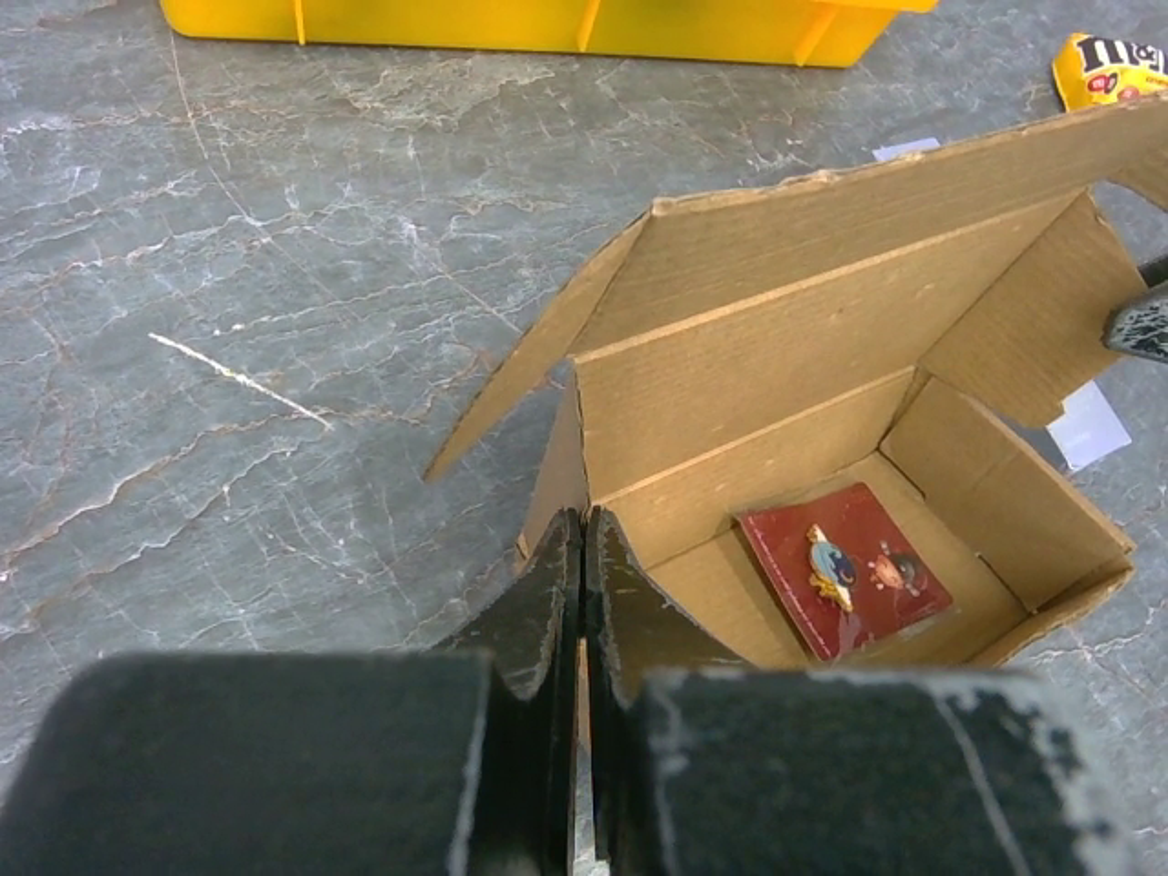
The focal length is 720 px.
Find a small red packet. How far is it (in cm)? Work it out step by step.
Location: (849, 579)
Edges: (812, 502), (886, 636)
Span in pixels = sqrt((886 - 812)^2 + (636 - 502)^2) = 153 px
Physical span ≈ 5.5 cm
Distance = focal length * physical span / span in pixels = 720 * 5.5 / 153 = 25.9 cm
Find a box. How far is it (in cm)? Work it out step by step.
Location: (769, 31)
Edges: (183, 33), (878, 33)
Span in pixels = 878 - 183 = 695 px
Physical span ≈ 33.2 cm
Distance = focal length * physical span / span in pixels = 720 * 33.2 / 695 = 34.4 cm
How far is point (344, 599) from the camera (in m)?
0.234
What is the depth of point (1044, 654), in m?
0.305
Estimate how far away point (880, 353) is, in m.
0.226
